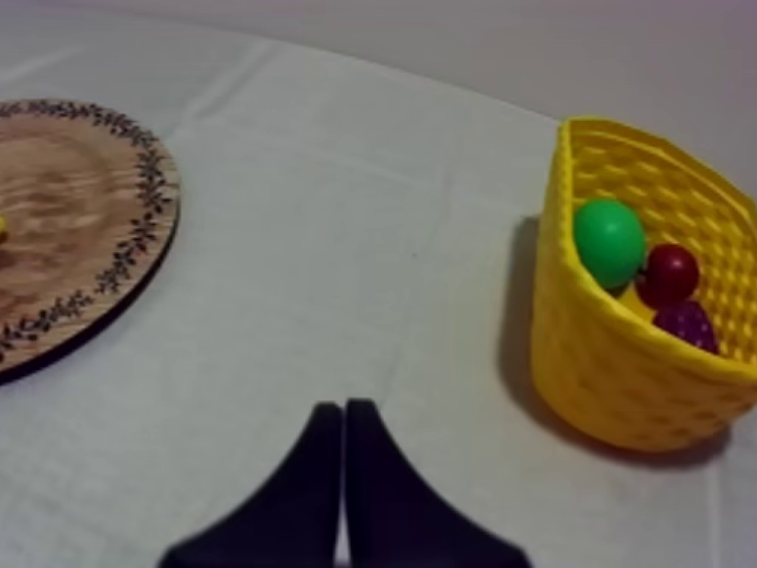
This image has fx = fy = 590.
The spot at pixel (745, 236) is 0.080 m above the table.
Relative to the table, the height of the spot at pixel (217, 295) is 0.000 m.
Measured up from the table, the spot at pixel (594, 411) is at 0.033 m.
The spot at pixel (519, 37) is 0.072 m above the table.
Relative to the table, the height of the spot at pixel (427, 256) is 0.000 m.
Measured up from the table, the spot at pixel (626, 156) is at 0.082 m.
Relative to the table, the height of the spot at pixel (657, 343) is 0.104 m.
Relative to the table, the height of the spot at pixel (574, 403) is 0.030 m.
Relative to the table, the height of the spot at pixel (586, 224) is 0.047 m.
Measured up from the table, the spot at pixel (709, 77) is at 0.111 m.
